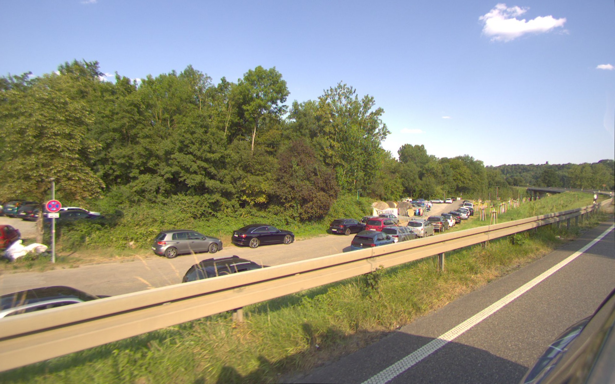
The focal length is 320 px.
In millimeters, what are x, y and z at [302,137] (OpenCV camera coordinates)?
(-54, -5900, 38062)

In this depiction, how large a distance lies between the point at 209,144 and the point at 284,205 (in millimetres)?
9616

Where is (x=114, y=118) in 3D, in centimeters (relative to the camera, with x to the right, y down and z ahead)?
(-2058, -731, 3469)

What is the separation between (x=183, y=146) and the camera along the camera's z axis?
27.5 meters

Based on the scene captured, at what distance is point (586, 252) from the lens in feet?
24.6

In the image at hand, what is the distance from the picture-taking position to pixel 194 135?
1084 inches

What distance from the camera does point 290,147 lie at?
110 feet

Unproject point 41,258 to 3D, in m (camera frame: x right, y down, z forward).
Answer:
(-13.15, 3.38, 15.94)

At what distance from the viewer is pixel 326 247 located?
22.6 metres

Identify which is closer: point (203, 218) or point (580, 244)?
point (580, 244)

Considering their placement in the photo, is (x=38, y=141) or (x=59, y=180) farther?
(x=59, y=180)

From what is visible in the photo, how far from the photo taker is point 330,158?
46453 mm

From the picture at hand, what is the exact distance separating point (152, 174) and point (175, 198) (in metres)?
5.23

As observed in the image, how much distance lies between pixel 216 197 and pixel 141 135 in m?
9.85

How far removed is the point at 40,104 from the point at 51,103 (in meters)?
0.73

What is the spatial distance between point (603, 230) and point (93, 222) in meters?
26.1

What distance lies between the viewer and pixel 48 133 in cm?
1599

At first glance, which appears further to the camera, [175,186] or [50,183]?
[175,186]

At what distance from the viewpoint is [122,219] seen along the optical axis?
2139cm

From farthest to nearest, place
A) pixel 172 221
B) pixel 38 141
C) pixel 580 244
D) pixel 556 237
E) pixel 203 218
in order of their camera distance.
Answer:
pixel 203 218 → pixel 172 221 → pixel 38 141 → pixel 556 237 → pixel 580 244

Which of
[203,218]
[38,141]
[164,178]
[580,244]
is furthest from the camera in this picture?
[164,178]

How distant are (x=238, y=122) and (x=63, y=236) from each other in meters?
33.5

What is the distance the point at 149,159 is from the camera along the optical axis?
1179 inches
